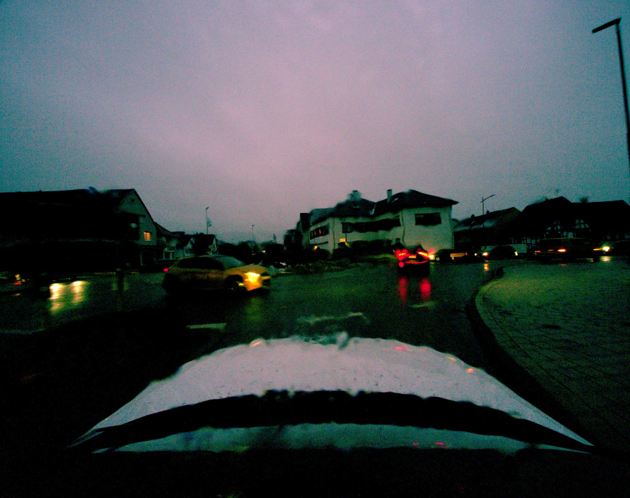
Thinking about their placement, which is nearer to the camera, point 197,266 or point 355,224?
point 197,266

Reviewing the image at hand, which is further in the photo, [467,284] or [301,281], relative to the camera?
[301,281]

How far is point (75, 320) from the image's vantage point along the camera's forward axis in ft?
19.3

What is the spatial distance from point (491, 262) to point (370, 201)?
28461 millimetres

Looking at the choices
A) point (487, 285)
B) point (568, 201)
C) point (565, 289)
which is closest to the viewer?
point (565, 289)

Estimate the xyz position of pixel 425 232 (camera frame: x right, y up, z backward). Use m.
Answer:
(14.92, 2.13, -33.08)

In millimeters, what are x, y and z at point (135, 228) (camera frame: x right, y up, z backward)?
(-3047, 304, -3904)

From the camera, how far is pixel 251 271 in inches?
342

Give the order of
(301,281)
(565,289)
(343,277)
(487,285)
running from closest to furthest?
(565,289)
(487,285)
(301,281)
(343,277)

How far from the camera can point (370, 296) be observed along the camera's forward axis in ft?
23.4

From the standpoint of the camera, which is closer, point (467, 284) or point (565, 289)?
point (565, 289)

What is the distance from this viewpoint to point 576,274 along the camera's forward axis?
326 inches

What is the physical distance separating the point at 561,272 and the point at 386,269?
8.17 meters

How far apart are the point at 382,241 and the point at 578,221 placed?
29198 millimetres

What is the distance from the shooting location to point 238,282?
27.0ft

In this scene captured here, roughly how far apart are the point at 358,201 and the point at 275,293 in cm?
4007

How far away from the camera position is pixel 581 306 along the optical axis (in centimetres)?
469

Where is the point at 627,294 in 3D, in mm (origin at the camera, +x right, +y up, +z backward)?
(6987, -1055, -5346)

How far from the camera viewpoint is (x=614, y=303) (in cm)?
479

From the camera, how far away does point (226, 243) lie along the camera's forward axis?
1568 cm

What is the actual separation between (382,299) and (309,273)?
7.30 meters

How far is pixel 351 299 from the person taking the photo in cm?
685

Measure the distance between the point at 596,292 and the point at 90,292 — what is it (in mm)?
17992
